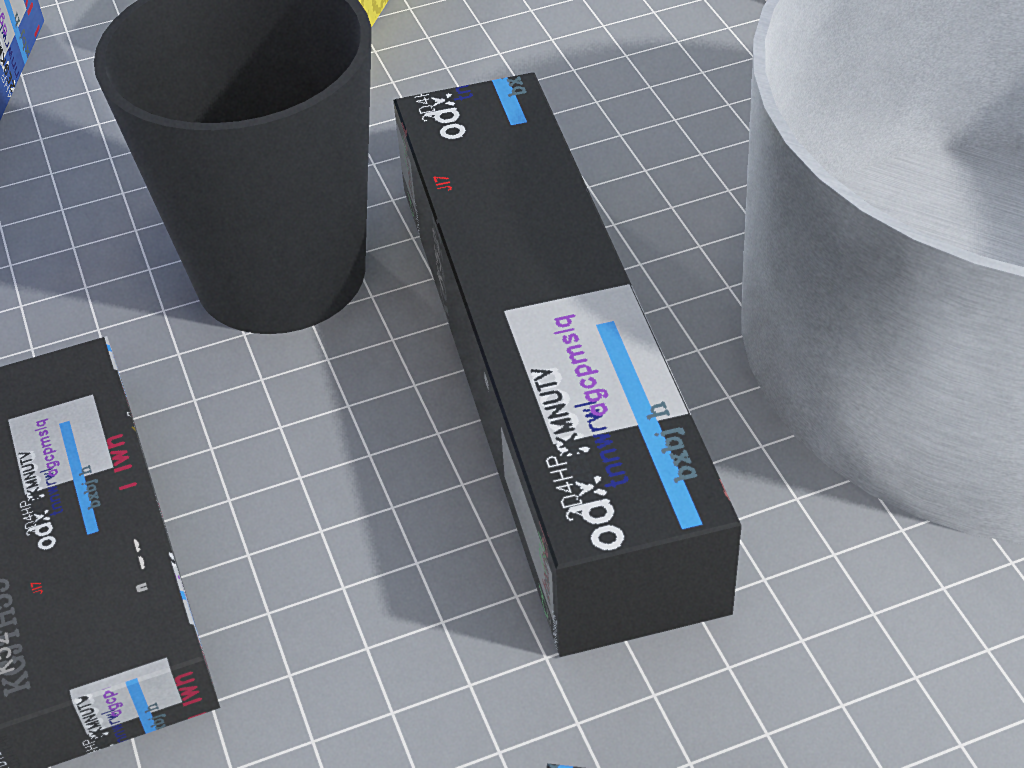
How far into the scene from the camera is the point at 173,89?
1.564ft

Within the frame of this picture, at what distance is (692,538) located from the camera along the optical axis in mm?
381

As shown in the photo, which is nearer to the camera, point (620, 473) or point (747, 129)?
point (620, 473)

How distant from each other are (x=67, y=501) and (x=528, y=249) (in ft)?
0.470

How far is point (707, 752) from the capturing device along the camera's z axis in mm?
384

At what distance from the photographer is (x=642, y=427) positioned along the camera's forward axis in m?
0.404

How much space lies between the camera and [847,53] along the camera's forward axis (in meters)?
0.483

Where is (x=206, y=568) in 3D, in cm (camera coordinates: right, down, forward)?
(-8.2, 4.9, 42.8)

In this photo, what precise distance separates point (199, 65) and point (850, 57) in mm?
197

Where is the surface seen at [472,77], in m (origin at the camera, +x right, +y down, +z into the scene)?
(-0.014, -0.110, 0.572)

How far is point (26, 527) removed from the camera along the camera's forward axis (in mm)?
411

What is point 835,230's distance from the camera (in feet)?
1.262

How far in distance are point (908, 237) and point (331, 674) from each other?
0.178m

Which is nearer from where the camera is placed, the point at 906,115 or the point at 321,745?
the point at 321,745

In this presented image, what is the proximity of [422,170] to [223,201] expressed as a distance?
6.6 cm

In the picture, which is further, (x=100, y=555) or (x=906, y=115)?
(x=906, y=115)

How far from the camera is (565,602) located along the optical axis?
0.386 m

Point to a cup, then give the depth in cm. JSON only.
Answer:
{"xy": [256, 179], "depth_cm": 43.3}
